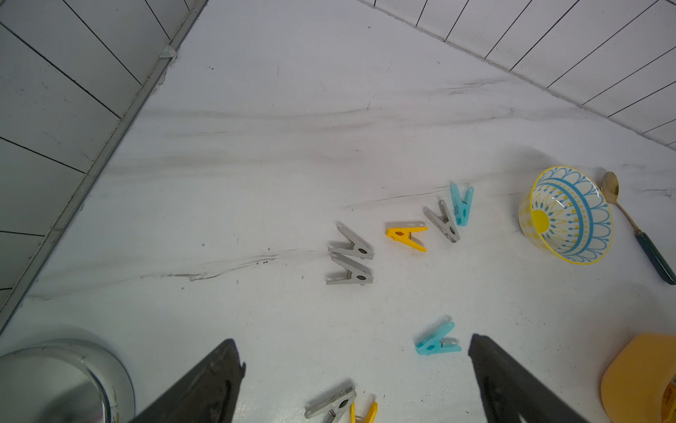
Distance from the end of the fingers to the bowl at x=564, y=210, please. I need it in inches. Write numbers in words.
Sixteen inches
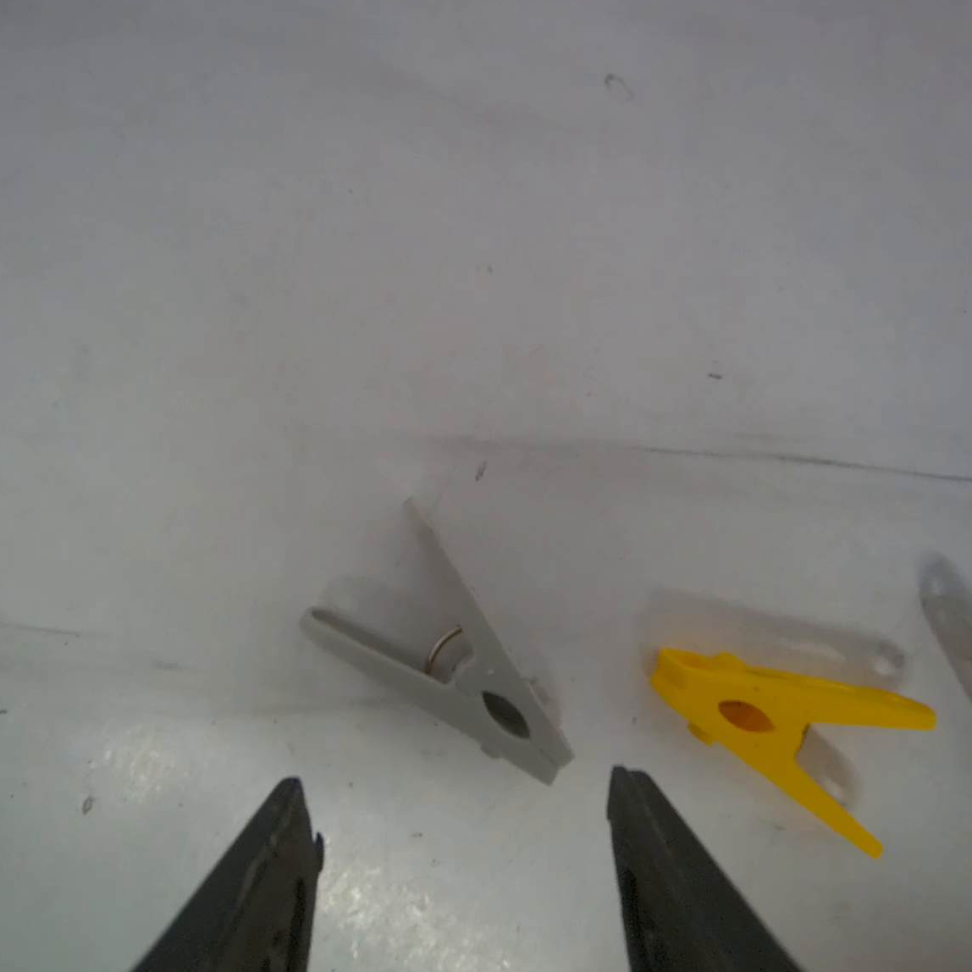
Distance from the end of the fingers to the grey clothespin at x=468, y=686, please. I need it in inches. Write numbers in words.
One inch
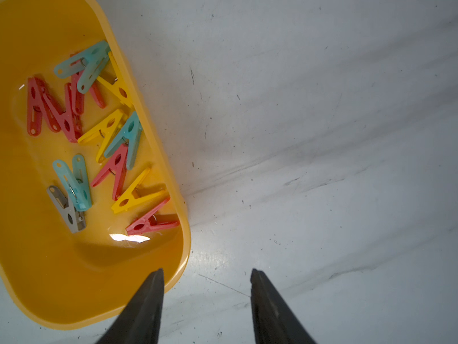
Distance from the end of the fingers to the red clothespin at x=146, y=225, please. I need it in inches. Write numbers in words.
Five inches
